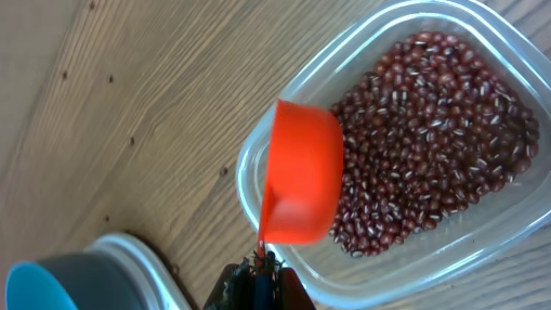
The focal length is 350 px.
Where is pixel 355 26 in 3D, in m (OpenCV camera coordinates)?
(0.038, -0.061, 0.166)

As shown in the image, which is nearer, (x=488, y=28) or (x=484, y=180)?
(x=488, y=28)

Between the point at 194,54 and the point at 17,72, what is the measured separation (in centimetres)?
25.3

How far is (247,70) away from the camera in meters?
0.282

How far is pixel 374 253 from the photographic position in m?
0.217

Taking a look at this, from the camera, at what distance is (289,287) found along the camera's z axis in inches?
3.04

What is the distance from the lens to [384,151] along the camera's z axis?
0.686 feet

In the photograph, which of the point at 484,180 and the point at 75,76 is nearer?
the point at 484,180

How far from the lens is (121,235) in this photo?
383 mm

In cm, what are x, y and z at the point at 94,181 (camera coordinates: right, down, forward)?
(-21.7, 3.2, 41.8)

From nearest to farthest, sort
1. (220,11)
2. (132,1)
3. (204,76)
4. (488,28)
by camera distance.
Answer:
(488,28) → (220,11) → (204,76) → (132,1)

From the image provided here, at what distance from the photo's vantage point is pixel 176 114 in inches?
12.98

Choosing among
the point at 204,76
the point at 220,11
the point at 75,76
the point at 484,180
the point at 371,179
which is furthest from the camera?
the point at 75,76

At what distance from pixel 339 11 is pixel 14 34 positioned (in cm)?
34.4

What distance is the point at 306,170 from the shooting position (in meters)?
0.143

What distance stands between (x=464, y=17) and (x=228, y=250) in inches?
10.32

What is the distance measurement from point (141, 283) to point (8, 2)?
0.301m

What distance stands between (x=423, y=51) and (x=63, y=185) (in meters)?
0.462

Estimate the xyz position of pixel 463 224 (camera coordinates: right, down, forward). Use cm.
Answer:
(10.1, 3.7, 18.9)

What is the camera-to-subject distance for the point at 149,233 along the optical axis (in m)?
0.381

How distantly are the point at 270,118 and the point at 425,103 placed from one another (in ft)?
0.278

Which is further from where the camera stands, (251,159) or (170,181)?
(170,181)

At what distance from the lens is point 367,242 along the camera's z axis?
21.8 centimetres
